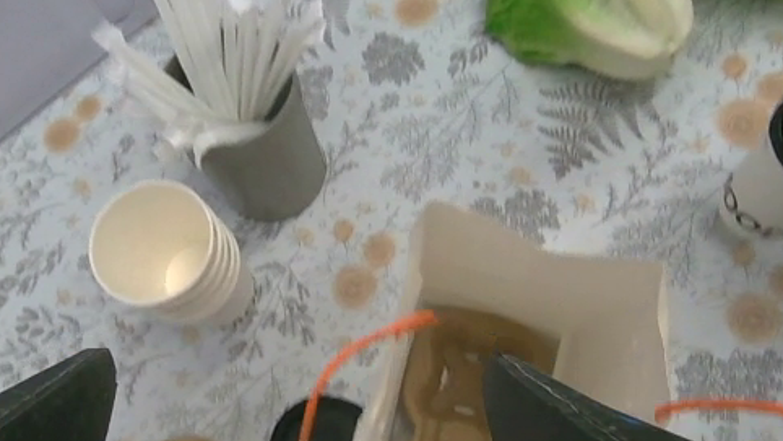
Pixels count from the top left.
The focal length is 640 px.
For the black lid @ (337, 414), what's the left/right correction for the gripper? No need to be exact. Tell me briefly.
Roughly 3 centimetres to the right.
Distance the end effector must still advance to come level with the black lid @ (337, 414)? No need to be exact. Tell me briefly.
Something like 18 centimetres.
